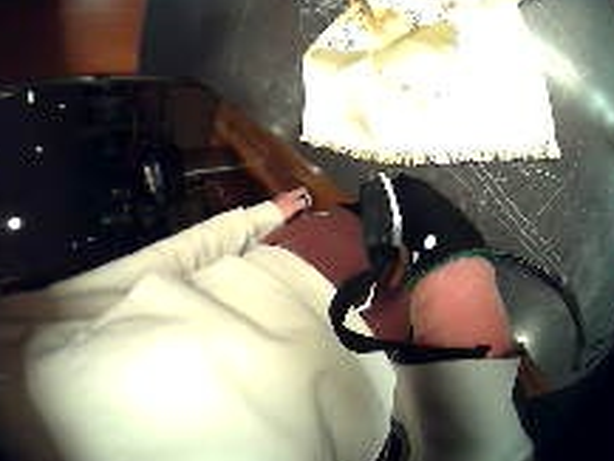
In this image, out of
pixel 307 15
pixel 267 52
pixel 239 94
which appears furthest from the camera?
pixel 239 94

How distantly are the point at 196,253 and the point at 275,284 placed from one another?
0.565 ft

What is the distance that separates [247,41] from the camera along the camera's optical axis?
0.362 metres

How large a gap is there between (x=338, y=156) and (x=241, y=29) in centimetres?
40.8

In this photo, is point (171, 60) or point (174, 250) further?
point (171, 60)

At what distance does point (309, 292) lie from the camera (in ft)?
1.050

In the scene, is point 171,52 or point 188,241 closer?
point 188,241

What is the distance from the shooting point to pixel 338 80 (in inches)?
10.58

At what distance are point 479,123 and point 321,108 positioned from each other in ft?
0.741

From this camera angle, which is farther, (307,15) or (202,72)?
(202,72)

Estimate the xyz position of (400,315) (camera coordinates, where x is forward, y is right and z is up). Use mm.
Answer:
(336, 146, -139)

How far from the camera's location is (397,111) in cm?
24.1

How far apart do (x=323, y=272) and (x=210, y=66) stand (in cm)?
64.0

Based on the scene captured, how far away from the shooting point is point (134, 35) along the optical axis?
0.365m

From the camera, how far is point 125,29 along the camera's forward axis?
0.332 meters

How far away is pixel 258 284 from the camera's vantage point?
294mm

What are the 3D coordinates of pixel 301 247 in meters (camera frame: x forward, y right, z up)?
(0.387, -0.009, -0.030)

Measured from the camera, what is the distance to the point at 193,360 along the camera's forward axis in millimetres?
177

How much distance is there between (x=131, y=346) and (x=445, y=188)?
0.386 metres

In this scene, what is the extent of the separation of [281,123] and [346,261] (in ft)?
0.924

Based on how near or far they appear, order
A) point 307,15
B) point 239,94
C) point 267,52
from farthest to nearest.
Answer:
1. point 239,94
2. point 267,52
3. point 307,15

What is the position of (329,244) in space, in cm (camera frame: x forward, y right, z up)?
(39.0, 4.0, -2.5)

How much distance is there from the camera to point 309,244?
39.0cm
